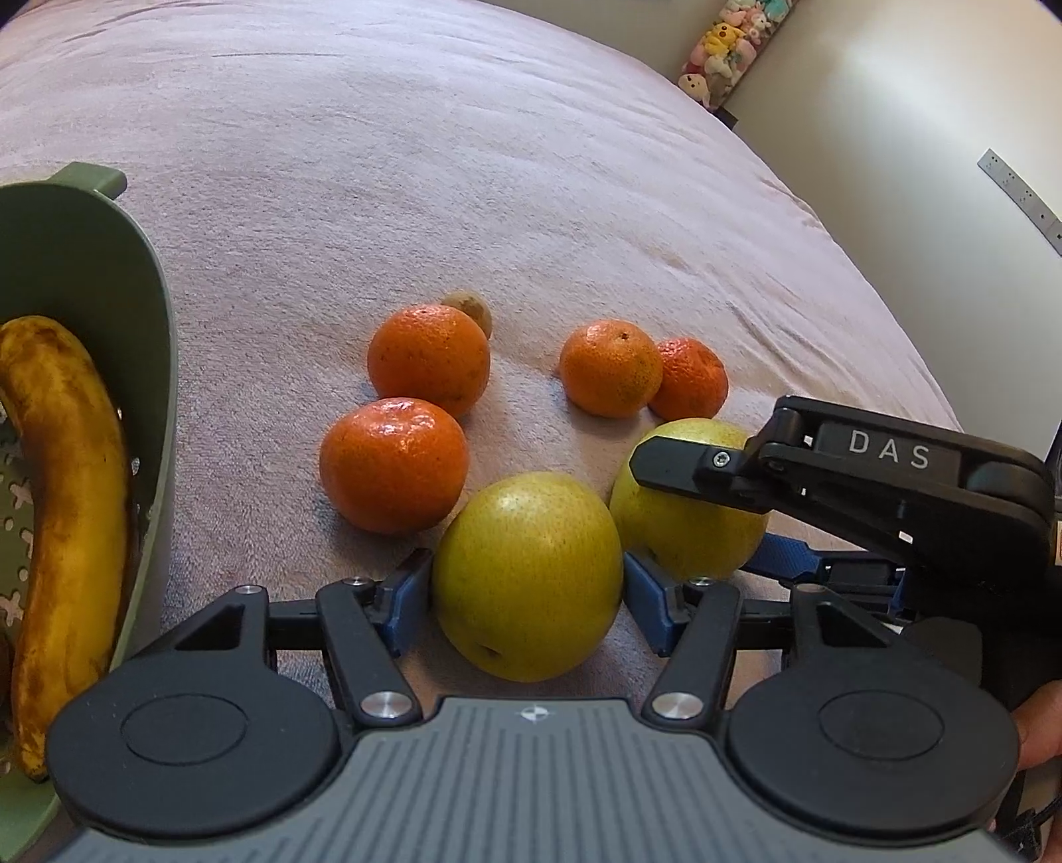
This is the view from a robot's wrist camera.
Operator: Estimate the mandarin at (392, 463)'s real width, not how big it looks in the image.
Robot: Maybe 4.8 centimetres.
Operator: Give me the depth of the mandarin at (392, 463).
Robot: 14.4 centimetres, roughly.
